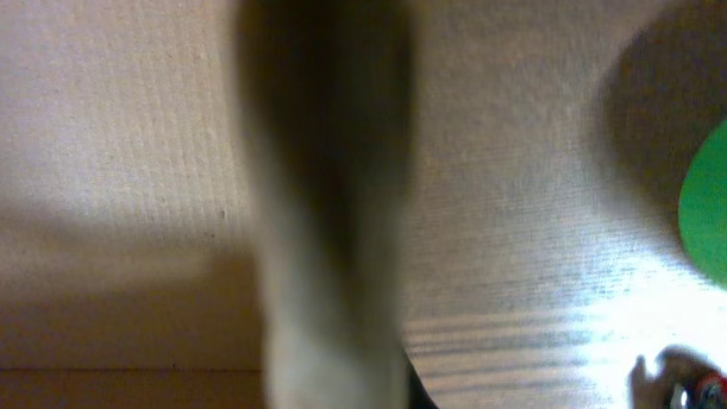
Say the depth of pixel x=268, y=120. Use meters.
0.158
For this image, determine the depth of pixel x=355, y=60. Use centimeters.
15.0
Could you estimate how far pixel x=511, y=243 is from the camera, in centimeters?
16.0
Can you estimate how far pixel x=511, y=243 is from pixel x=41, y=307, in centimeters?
21.9
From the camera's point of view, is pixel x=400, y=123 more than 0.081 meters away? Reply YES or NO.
YES
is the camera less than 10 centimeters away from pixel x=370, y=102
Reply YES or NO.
NO
